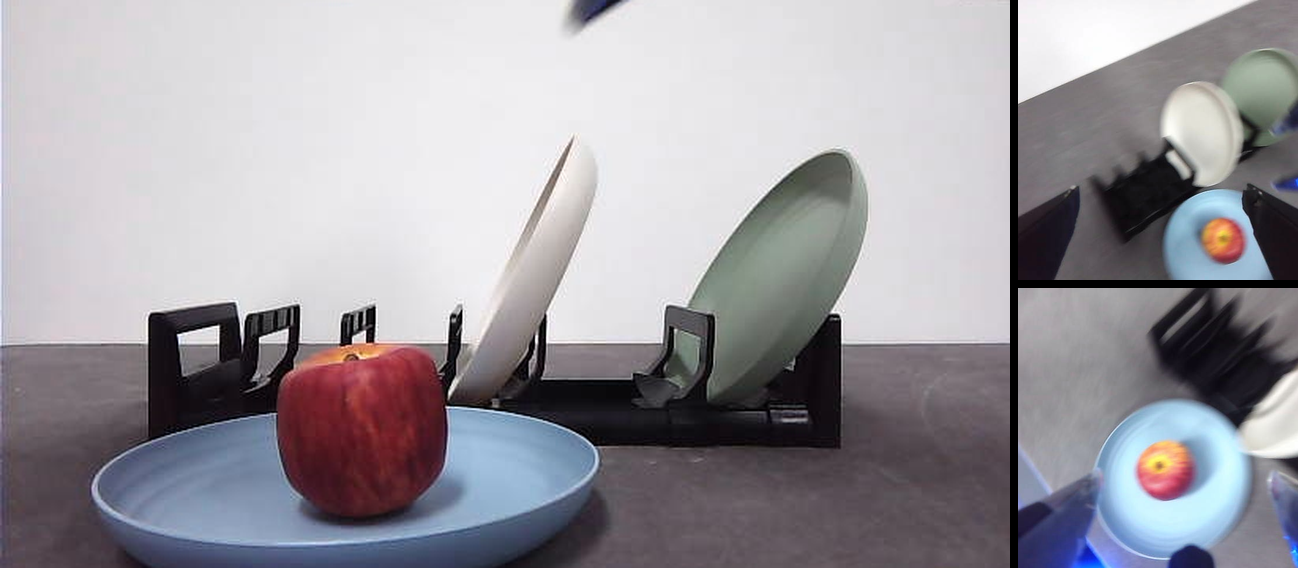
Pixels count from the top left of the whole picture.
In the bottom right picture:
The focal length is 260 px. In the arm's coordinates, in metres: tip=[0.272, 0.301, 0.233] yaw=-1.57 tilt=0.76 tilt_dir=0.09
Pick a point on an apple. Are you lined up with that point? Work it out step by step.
Apple: pixel (1165, 469)
Spot straight below the gripper: (1199, 512)
Error right in the picture: about -0.035 m
Error up in the picture: about 0.040 m
Picture right, in the arm's axes = (cos(yaw), sin(yaw)) = (cos(-1.57), sin(-1.57)) = (0.001, -1.000)
Picture up, in the arm's axes = (-sin(yaw), cos(yaw)) = (1.000, 0.001)
Move = error right * picture right + error up * picture up = -0.035 * (0.001, -1.000) + 0.040 * (1.000, 0.001) = (0.040, 0.035) m
Goal = tip + move = (0.272, 0.301) + (0.040, 0.035) = (0.312, 0.336) m
Length of the move = sqrt(0.040^2 + 0.035^2) = 0.053 m
Lined up (within 0.02 m)? 0.053 >= 0.02, so no
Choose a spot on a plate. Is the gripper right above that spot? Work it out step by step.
Plate: pixel (1223, 493)
Spot straight below the gripper: (1199, 512)
Error right in the picture: about 0.031 m
Error up in the picture: about 0.023 m
Picture right, in the arm's axes = (cos(yaw), sin(yaw)) = (cos(-1.57), sin(-1.57)) = (0.001, -1.000)
Picture up, in the arm's axes = (-sin(yaw), cos(yaw)) = (1.000, 0.001)
Move = error right * picture right + error up * picture up = 0.031 * (0.001, -1.000) + 0.023 * (1.000, 0.001) = (0.023, -0.031) m
Goal = tip + move = (0.272, 0.301) + (0.023, -0.031) = (0.295, 0.270) m
Length of the move = sqrt(0.023^2 + (-0.031)^2) = 0.039 m
Lined up (within 0.02 m)? 0.039 >= 0.02, so no
